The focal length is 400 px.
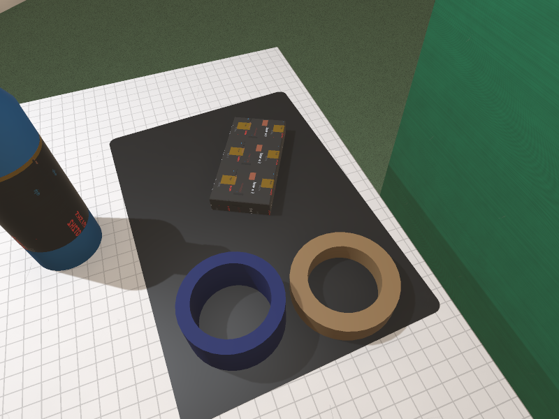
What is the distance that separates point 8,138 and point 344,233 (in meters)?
0.324

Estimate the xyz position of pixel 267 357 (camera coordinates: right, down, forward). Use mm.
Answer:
(-11, 143, 384)

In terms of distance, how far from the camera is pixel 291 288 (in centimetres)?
40.1

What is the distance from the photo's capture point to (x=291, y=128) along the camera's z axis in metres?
0.584

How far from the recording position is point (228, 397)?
1.189 feet

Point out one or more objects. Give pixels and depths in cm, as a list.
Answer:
- box (249, 167): 50.7 cm

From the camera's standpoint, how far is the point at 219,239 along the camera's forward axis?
0.467m

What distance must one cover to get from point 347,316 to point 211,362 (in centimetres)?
13.5

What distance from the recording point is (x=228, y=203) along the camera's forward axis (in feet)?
1.571

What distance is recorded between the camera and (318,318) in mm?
382

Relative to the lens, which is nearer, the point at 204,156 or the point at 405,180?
the point at 204,156

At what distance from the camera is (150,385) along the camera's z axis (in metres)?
0.371

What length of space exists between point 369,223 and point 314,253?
9.3 cm

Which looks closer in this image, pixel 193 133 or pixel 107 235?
pixel 107 235

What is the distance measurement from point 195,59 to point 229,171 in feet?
6.751

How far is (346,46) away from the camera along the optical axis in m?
2.391

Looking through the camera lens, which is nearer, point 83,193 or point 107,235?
point 107,235

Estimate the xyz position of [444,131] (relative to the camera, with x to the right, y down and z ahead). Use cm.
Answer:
(36.0, -17.0, 86.9)
